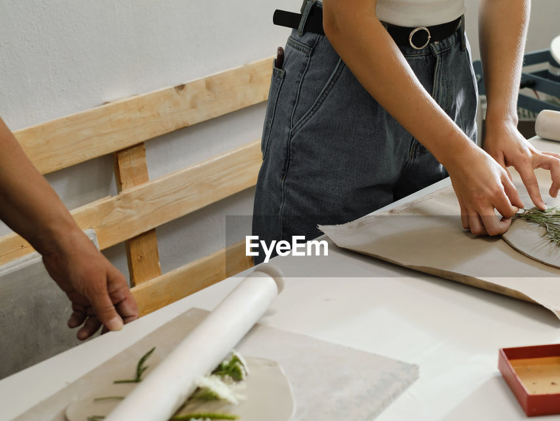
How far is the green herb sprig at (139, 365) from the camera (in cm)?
77.6
